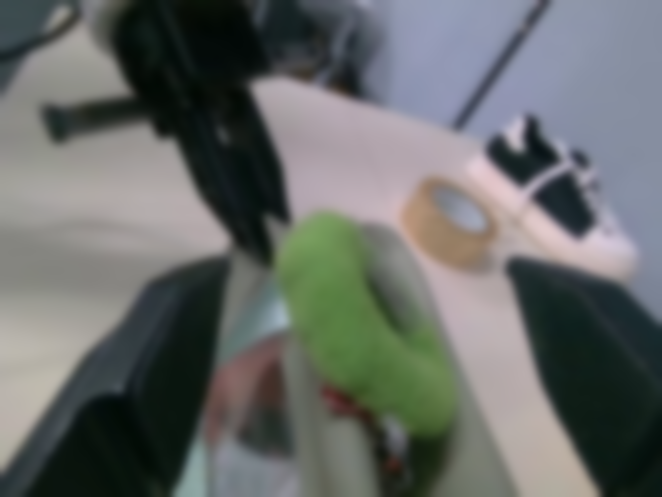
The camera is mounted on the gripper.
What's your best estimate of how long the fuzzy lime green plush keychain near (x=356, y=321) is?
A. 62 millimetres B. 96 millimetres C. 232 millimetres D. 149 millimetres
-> A
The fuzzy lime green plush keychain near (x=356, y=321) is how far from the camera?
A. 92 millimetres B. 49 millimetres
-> A
